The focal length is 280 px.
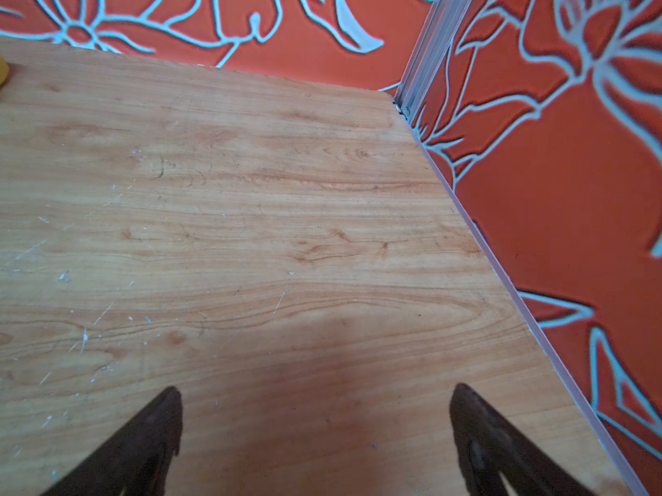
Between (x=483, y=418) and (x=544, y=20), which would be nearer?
(x=483, y=418)

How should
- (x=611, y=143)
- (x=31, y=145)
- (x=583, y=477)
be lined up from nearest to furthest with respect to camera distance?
(x=583, y=477) → (x=31, y=145) → (x=611, y=143)

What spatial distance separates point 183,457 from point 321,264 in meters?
0.135

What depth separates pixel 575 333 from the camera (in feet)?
0.875

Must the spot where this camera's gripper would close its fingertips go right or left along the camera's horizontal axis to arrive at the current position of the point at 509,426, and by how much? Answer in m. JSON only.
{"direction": "right", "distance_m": 0.051}

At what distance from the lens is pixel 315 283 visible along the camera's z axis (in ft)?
0.680

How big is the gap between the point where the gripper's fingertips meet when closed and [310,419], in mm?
72

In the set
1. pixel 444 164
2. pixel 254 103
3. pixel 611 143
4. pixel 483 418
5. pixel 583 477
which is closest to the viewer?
pixel 483 418

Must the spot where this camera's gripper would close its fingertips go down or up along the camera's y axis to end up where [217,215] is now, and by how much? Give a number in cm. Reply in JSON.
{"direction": "up", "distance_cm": 7.3}

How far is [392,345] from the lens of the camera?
196 mm

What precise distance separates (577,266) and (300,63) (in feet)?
1.404

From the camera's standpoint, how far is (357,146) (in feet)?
1.093

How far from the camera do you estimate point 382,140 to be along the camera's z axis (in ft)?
1.158

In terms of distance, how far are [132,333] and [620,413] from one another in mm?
366

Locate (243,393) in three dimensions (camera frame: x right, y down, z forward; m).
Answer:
(-0.049, 0.075, 0.154)

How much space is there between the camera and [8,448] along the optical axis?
117 millimetres

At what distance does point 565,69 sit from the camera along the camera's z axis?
26.6 centimetres

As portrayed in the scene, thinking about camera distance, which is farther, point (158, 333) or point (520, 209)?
point (520, 209)

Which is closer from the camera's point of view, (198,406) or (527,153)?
(198,406)

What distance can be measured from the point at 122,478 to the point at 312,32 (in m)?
0.495

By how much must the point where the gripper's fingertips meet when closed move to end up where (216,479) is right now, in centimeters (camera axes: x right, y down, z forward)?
(-5.0, 5.3, 3.4)

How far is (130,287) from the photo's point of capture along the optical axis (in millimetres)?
169

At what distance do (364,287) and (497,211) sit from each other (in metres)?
0.219

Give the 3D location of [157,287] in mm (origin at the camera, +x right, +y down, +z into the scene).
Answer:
(-112, 23, 174)

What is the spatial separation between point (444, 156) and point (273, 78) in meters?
0.265

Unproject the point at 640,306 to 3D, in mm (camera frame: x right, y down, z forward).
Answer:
(236, 42, 227)

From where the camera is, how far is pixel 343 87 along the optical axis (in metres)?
0.412
